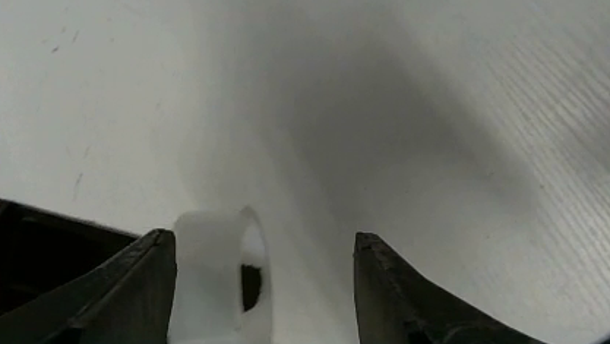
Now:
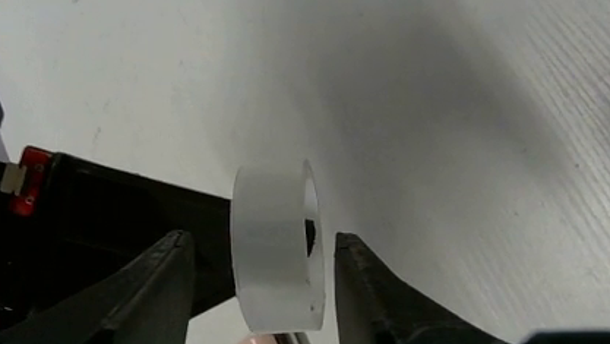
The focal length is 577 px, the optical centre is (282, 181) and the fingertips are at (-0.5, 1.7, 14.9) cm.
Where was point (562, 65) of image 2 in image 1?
[520, 90]
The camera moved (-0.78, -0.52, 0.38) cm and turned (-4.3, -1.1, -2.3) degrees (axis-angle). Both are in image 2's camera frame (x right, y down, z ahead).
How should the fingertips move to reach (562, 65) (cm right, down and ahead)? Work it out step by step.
Same point in image 1: (520, 90)
Lens distortion: small, but the point shifts too little to triangulate reliably
Depth ≈ 23.9 cm
Right of the camera = (x - centre x) · depth / focal length = (562 - 282) · 23.9 / 577 = 11.6 cm
Down from the camera = (y - centre y) · depth / focal length = (65 - 181) · 23.9 / 577 = -4.8 cm
Offset = (right, down, depth) - fingertips = (11.6, -4.8, 23.9) - (-0.5, 1.7, 14.9) = (12.1, -6.5, 9.0) cm
Between the fingers? no
